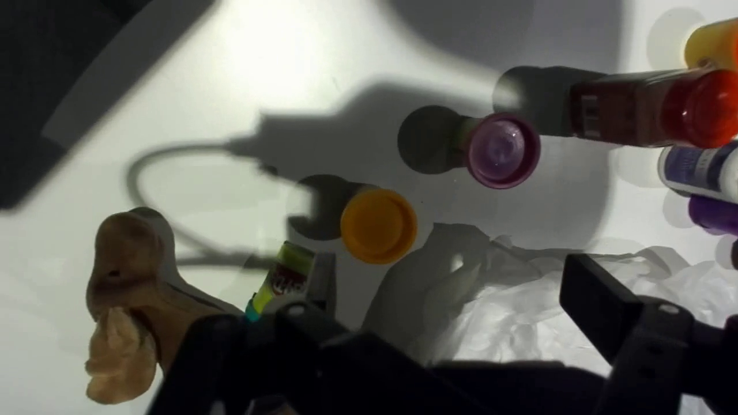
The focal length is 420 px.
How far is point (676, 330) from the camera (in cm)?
10.5
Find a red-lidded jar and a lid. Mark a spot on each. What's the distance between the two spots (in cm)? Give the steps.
Red-lidded jar: pixel (670, 107), depth ≈ 23.9 cm
Lid: pixel (377, 218), depth ≈ 27.7 cm
Offset in the image plane ≈ 17.6 cm
Depth offset = 27.7 − 23.9 = 3.8 cm
Total distance = √(offset in the image plane² + depth offset²) = √(17.6² + 3.8²) = 18.0 cm
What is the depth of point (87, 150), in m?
0.291
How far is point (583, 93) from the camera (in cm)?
31.0
